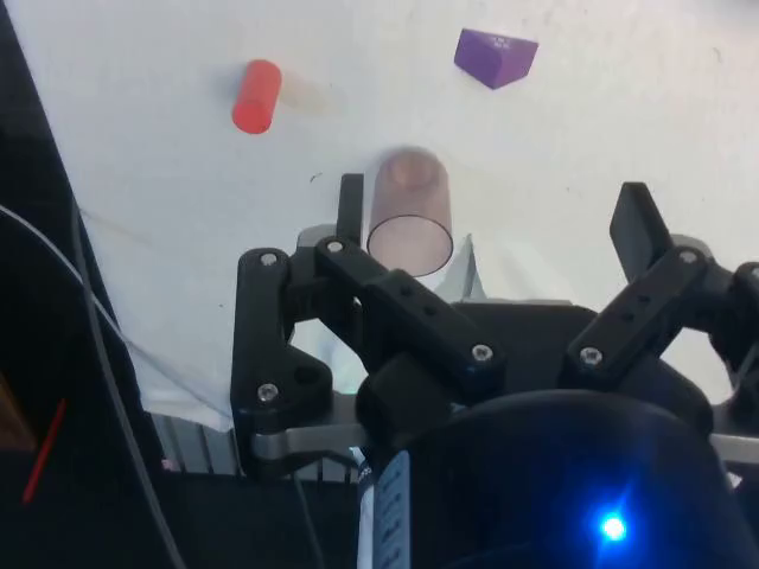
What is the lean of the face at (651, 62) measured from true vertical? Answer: 90°
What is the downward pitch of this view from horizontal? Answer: 43°
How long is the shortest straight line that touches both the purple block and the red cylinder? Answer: 13.2 centimeters
